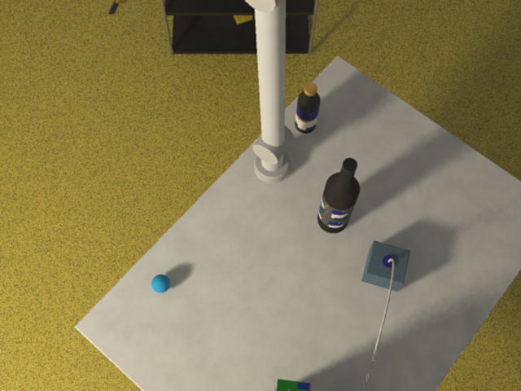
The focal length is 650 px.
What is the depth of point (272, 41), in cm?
113.1
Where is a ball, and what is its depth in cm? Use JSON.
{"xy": [160, 283], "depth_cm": 146.4}
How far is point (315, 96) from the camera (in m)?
1.54
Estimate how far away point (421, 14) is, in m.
2.66
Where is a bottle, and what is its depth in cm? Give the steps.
Pixel: (307, 109)
Edges: (297, 106), (318, 109)
Size in pixels = sqrt((318 - 297)^2 + (109 - 106)^2) = 21 px
Physical size ≈ 5.2 cm
Distance from the camera = focal length * physical size / size in pixels = 650 * 5.2 / 21 = 161.0 cm
